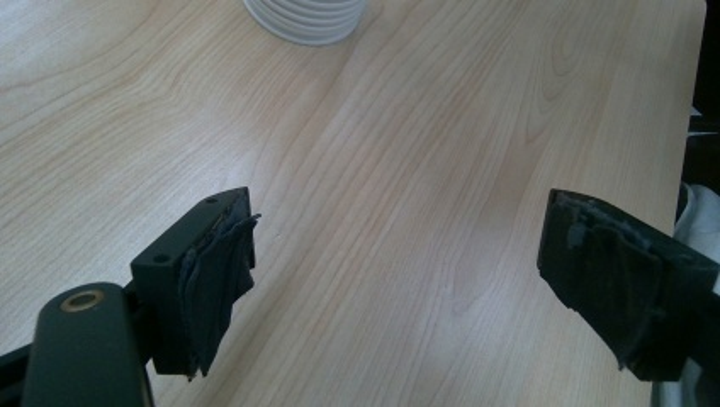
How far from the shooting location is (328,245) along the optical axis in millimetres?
175

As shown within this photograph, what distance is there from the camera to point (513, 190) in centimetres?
22.3

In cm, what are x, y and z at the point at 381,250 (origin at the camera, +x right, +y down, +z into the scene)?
(1.1, 2.3, 18.3)

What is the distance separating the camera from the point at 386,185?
19.6 cm

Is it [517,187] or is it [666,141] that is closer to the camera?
[517,187]

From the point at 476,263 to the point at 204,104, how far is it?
0.161 metres

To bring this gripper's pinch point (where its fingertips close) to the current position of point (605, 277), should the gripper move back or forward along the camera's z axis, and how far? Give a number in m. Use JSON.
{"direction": "back", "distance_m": 0.052}

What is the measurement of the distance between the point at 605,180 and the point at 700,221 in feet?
0.363

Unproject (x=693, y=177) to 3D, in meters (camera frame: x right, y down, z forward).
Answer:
(0.316, -0.025, 0.347)

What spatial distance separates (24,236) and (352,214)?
5.19 inches

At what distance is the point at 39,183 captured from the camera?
0.146m

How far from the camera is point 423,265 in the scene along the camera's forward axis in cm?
18.7

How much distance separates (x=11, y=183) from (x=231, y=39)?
0.385 feet

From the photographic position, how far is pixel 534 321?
0.197 m

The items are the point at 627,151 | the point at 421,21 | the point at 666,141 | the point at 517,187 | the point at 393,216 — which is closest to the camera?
the point at 393,216

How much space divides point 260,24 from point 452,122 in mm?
124

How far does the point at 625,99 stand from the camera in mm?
292

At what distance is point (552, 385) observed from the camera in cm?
18.7

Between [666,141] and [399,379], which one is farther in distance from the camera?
[666,141]

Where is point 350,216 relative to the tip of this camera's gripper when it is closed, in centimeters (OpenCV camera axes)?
(-1.4, -0.1, 7.0)

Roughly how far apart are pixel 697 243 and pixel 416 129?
0.220 meters

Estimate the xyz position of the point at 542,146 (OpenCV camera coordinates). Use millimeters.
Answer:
(121, -38, 243)

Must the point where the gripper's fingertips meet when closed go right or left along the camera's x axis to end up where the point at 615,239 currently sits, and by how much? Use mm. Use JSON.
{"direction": "right", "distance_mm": 32}

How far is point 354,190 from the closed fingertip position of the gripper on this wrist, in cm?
7.8

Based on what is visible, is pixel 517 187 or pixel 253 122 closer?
pixel 253 122

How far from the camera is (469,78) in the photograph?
0.243m

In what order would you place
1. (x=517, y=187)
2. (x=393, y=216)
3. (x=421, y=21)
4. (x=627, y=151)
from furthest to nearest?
(x=627, y=151), (x=421, y=21), (x=517, y=187), (x=393, y=216)
